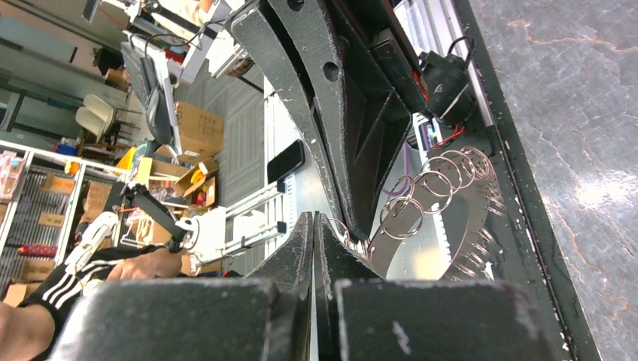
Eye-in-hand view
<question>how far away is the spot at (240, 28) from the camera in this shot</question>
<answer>6.0 in</answer>
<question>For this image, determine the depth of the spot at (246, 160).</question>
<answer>104.2 in</answer>
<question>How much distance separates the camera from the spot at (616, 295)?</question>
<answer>14.4 in</answer>
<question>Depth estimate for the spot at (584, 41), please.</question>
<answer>17.7 in</answer>
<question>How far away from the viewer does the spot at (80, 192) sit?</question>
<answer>119.8 in</answer>
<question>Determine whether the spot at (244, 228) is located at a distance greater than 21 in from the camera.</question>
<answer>yes</answer>
